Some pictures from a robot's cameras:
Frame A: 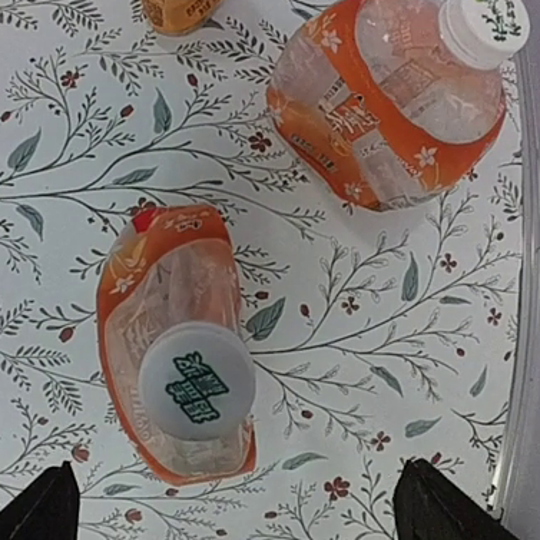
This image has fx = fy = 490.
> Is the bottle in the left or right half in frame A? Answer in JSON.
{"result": "right"}
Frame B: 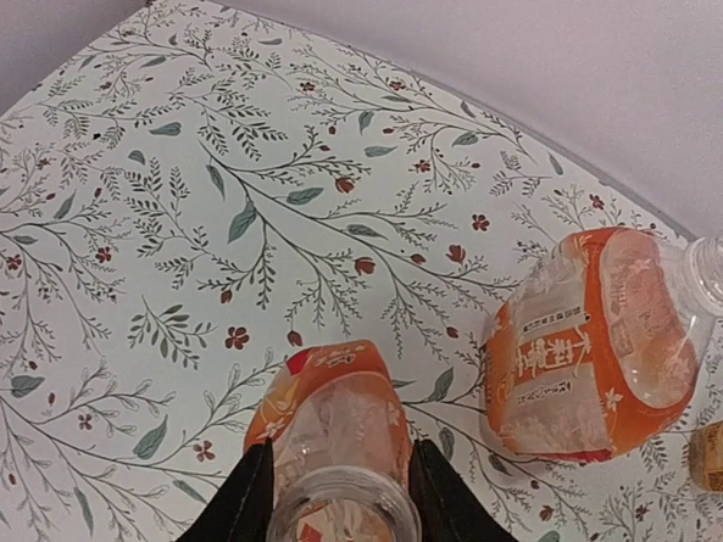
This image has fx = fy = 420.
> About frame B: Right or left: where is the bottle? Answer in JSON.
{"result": "right"}
